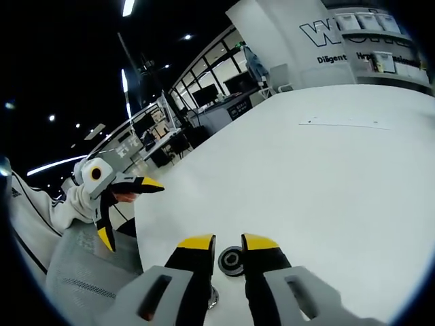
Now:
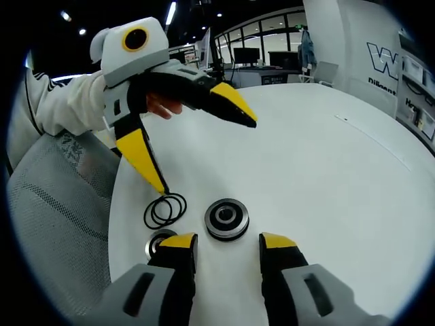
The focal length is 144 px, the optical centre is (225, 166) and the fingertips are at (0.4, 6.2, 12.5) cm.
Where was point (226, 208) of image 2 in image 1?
[231, 254]
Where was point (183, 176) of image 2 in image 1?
[186, 234]
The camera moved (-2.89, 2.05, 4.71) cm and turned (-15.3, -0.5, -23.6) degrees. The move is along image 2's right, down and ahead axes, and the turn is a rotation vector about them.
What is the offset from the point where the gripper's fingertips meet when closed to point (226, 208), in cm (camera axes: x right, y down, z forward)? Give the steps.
In image 1: (231, 254)
Lens distortion: too large to triangulate
Estimated depth ≈ 13.2 cm
Right of the camera ≈ 0.1 cm
Down from the camera ≈ 4.0 cm
From the fingertips = (right, down, depth) - fingertips = (0.1, 4.0, 13.2) - (0.4, 6.2, 12.5) = (-0.3, -2.2, 0.7) cm
Would closing now pinch that exact spot? no
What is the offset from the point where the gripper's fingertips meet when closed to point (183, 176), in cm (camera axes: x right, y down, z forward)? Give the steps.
In image 1: (186, 234)
Lens distortion: too large to triangulate
Estimated depth ≈ 20.3 cm
Right of the camera = (x - centre x) × depth / focal length = (183 - 225) × 20.3 / 144 = -5.9 cm
Down from the camera = (y - centre y) × depth / focal length = (176 - 166) × 20.3 / 144 = 1.4 cm
From the fingertips = (right, down, depth) - fingertips = (-5.9, 1.4, 20.3) - (0.4, 6.2, 12.5) = (-6.3, -4.8, 7.8) cm
Would closing now pinch that exact spot? no
